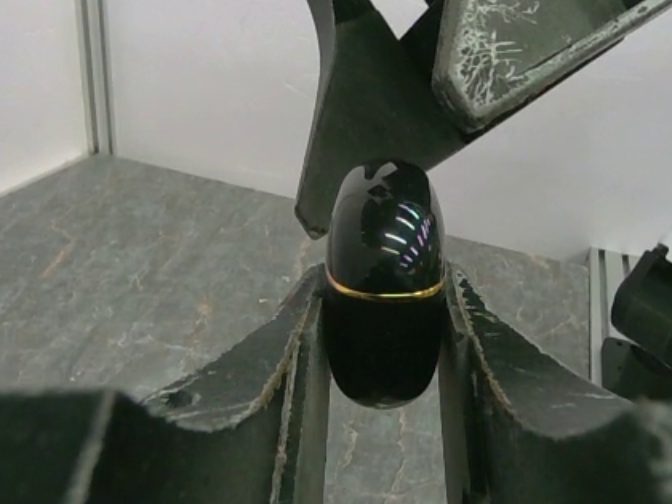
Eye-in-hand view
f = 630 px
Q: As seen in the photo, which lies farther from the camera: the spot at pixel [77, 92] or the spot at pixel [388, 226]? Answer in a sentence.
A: The spot at pixel [77, 92] is the more distant one.
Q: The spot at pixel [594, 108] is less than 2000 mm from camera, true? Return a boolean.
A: true
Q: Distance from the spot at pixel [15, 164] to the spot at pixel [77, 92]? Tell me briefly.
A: Best guess: 140 mm.
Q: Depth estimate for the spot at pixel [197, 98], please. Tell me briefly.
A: Close to 888 mm.
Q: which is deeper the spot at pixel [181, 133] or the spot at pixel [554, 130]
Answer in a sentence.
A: The spot at pixel [181, 133] is the farther one.
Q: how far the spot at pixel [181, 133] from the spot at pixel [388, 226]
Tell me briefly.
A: Estimated: 864 mm.
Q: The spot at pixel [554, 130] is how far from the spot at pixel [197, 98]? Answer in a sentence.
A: I get 489 mm.
